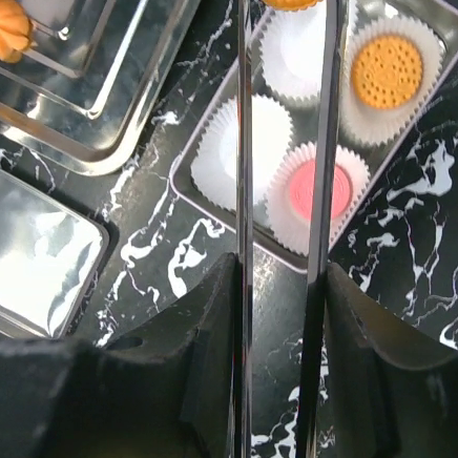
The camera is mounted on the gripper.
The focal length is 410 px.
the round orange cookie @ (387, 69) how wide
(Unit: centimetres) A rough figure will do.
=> Side to side, the width of the round orange cookie @ (387, 69) is about 5cm.
